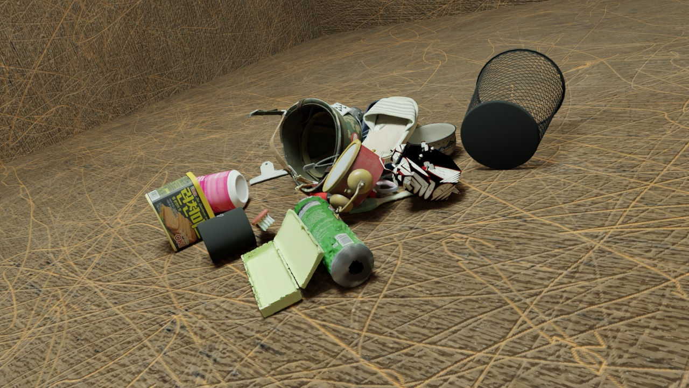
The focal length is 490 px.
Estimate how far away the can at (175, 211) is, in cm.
101.4
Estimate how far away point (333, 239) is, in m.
0.781
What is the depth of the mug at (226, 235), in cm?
94.0
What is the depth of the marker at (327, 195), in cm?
101.0
